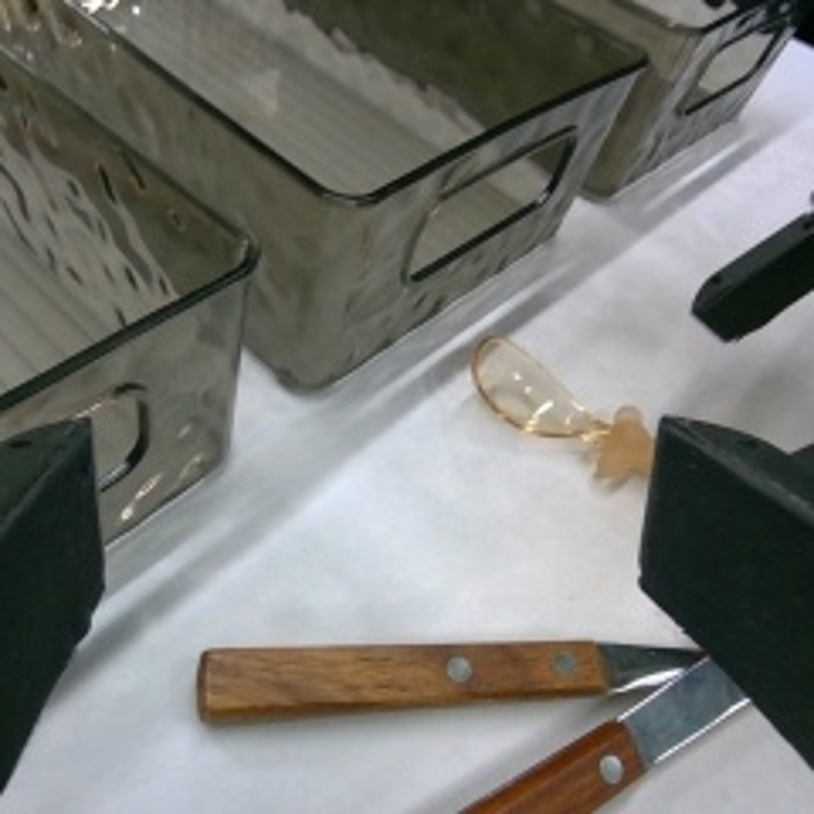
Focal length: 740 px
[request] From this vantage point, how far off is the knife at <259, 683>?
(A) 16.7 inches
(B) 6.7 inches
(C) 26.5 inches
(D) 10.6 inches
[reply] (B) 6.7 inches
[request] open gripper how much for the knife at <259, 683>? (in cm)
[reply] 1.3 centimetres.
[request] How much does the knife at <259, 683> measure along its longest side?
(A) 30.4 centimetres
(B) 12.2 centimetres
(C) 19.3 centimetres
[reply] (B) 12.2 centimetres
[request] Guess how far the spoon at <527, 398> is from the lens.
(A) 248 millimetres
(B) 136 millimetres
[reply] (A) 248 millimetres
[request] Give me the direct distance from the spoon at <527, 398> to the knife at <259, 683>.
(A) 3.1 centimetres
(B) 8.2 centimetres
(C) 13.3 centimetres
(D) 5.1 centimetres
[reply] (C) 13.3 centimetres
